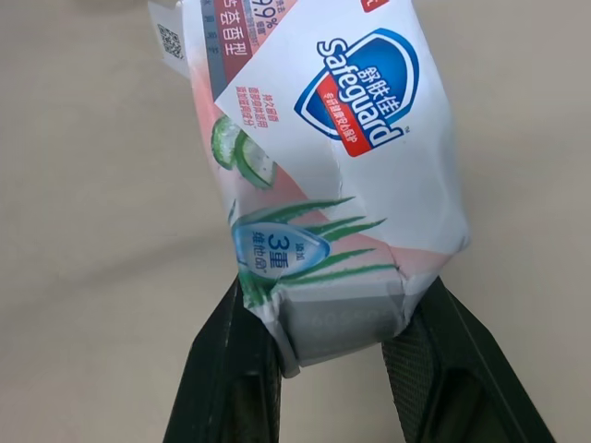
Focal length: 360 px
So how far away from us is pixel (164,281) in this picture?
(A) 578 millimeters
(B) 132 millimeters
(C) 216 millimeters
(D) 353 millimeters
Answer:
B
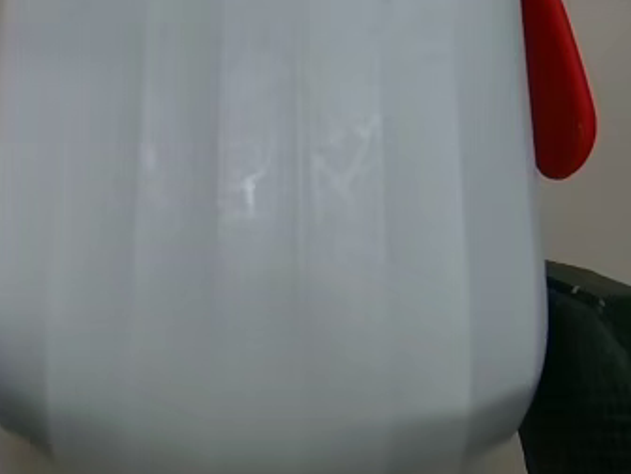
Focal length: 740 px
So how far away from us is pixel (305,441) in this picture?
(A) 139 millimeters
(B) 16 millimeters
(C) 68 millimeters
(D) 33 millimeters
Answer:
C
